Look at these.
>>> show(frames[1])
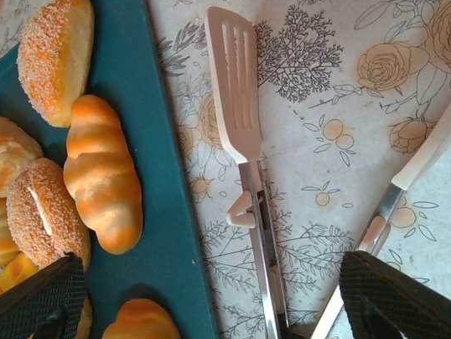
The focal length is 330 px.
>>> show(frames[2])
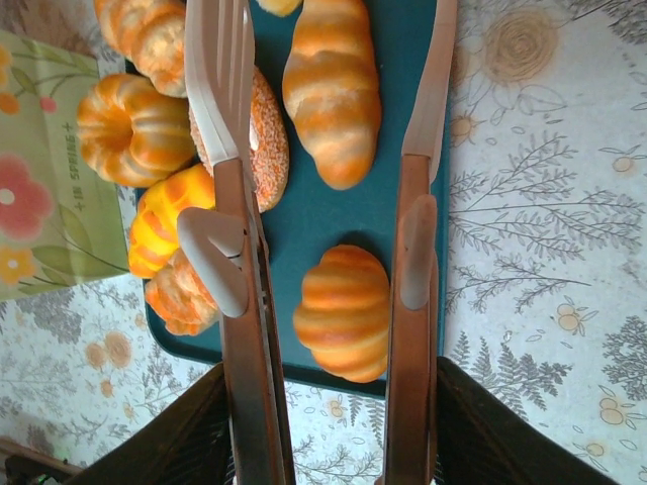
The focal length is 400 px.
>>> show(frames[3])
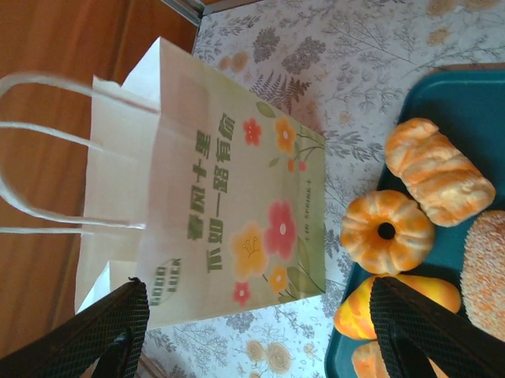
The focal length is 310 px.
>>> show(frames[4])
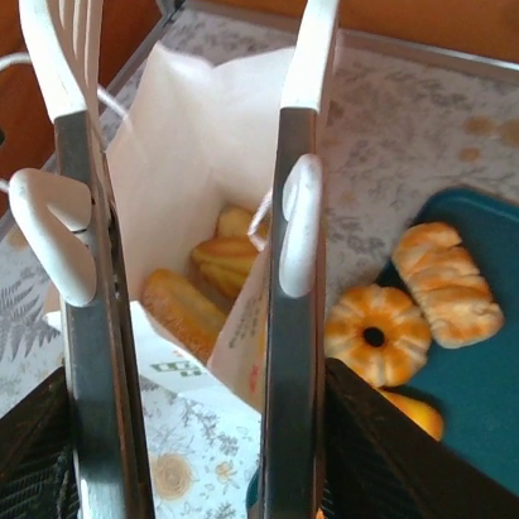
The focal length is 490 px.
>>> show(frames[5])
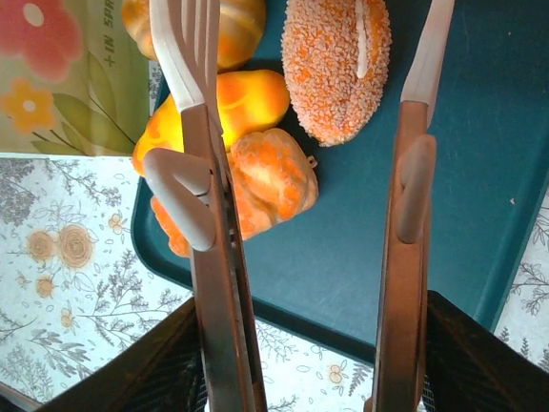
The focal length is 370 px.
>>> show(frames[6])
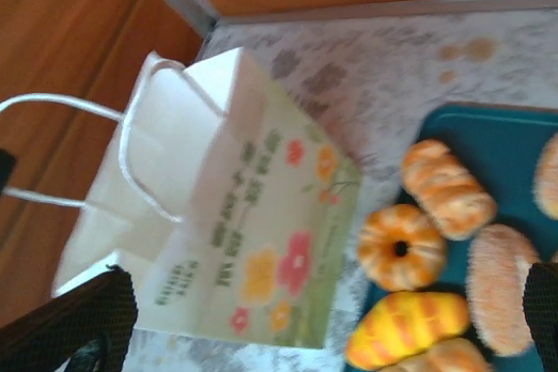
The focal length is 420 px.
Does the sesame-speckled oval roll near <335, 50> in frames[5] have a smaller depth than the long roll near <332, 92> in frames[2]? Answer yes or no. Yes
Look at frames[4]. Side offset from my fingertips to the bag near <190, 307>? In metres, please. Left by 0.002 m
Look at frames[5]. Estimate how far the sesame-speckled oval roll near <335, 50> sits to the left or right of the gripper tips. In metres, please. Right by 0.013 m
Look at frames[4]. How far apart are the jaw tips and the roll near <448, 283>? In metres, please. 0.390 m
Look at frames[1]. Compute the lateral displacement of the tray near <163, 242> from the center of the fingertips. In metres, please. Left by 0.036 m
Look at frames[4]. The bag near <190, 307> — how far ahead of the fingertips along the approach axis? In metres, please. 0.232 m
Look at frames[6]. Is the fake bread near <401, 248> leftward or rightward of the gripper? Right
